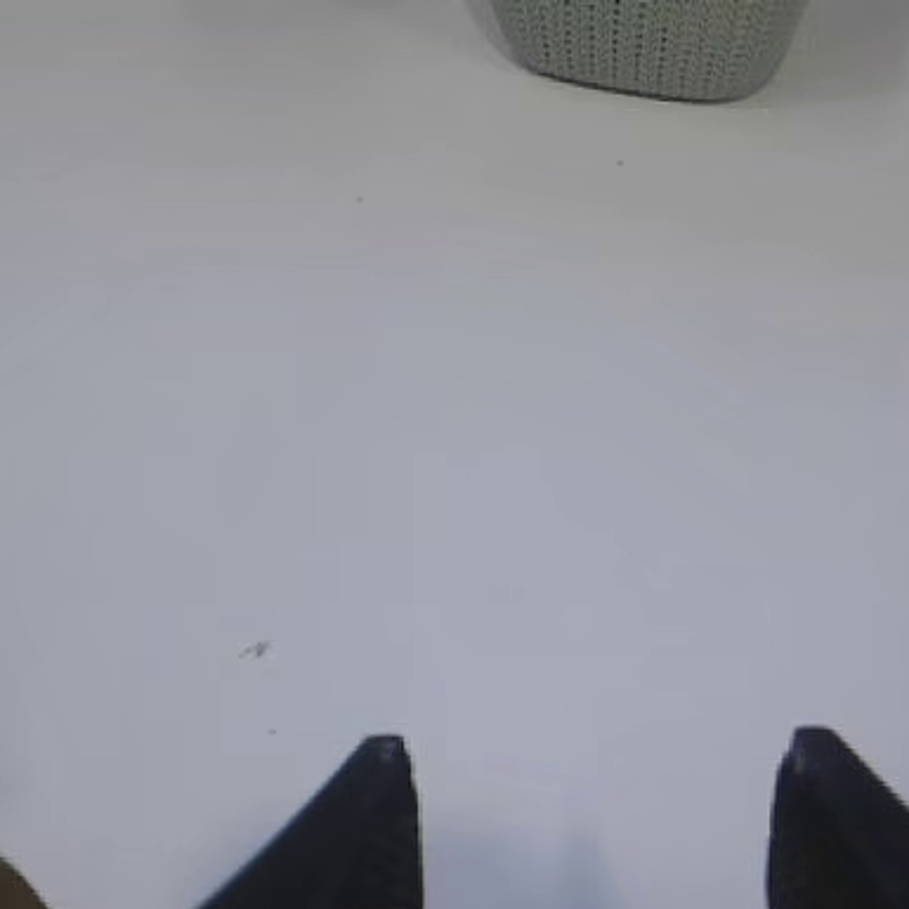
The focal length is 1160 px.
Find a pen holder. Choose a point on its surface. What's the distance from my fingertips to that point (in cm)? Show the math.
Where the fingertips would meet: pixel (590, 763), depth ≈ 12.1 cm
Pen holder: pixel (662, 48), depth ≈ 48.6 cm
Ahead = object depth − fingertip depth = 48.6 − 12.1 = 36.5 cm
Right of the fingertips ≈ 2.7 cm
Down from the fingertips ≈ -22.2 cm
Total distance = √(ahead² + right² + down²) = √(36.5² + 2.7² + (-22.2)²) = 42.8 cm
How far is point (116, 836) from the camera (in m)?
0.32
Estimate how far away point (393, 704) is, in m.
0.35
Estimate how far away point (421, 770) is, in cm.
33.4
